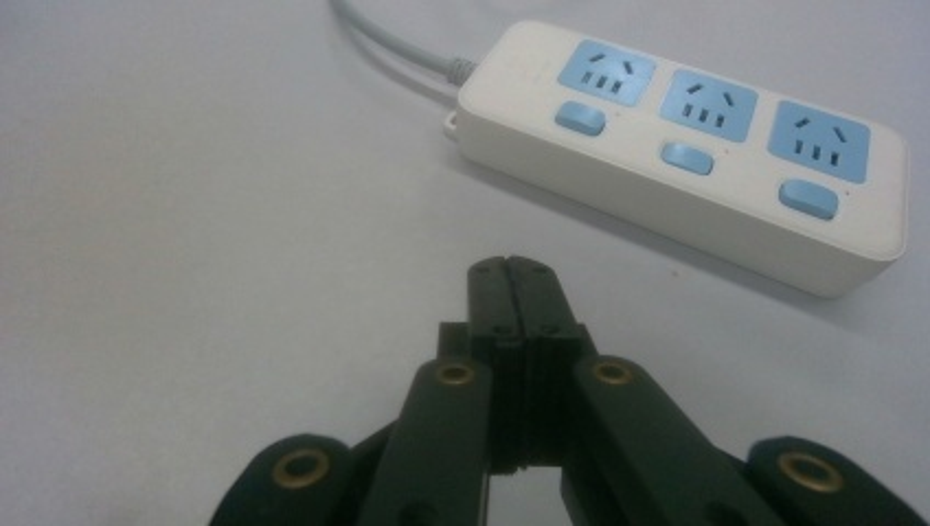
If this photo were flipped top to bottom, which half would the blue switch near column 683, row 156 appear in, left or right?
right

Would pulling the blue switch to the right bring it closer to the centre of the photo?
no

